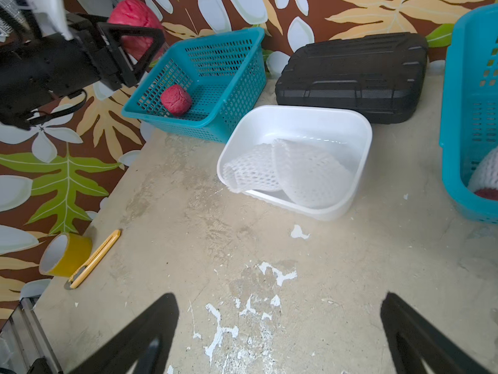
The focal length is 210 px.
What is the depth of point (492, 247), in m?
0.242
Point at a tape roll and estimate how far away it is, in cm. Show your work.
Pixel: (67, 253)
Endpoints: (45, 250), (85, 261)
Span in the image = sqrt((85 - 45)^2 + (261 - 250)^2) = 41 px
Real span: about 9.9 cm
Distance = focal length * real span / span in the image = 210 * 9.9 / 41 = 50.7 cm
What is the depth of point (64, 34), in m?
0.245
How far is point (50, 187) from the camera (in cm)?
53.0
